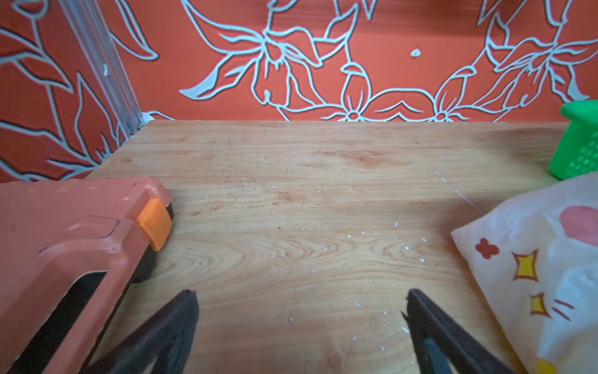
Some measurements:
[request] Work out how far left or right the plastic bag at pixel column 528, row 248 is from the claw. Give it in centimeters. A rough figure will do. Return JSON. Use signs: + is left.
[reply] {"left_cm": -16}
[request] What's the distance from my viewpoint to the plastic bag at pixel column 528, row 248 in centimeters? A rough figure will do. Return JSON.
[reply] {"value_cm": 15}
